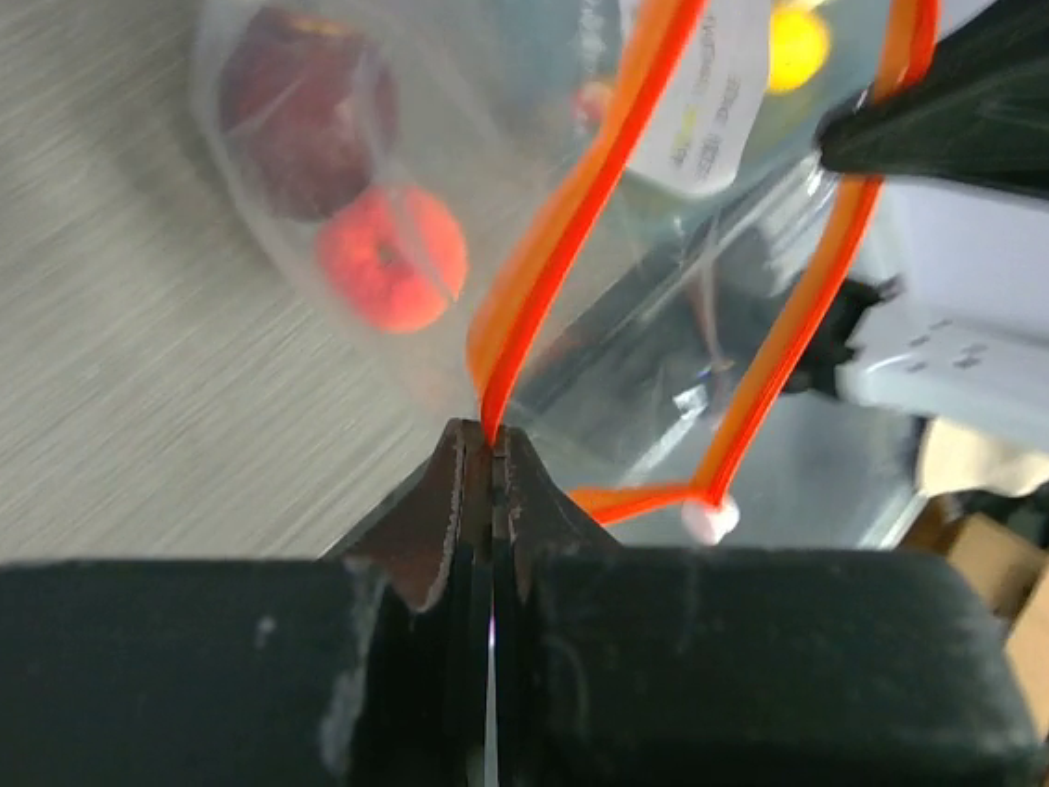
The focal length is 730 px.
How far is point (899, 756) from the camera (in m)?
0.03
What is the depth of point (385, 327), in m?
0.44
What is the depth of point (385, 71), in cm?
40.7
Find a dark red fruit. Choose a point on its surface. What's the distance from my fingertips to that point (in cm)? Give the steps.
Where the fingertips would meet: pixel (488, 435), depth ≈ 14.9 cm
Dark red fruit: pixel (307, 91), depth ≈ 38.3 cm
Forward = object depth - fingertip depth = 38.3 - 14.9 = 23.4 cm
Right of the fingertips ≈ -10.1 cm
Down from the fingertips ≈ -15.2 cm
Straight-line distance = √(forward² + right² + down²) = √(23.4² + (-10.1)² + (-15.2)²) = 29.7 cm
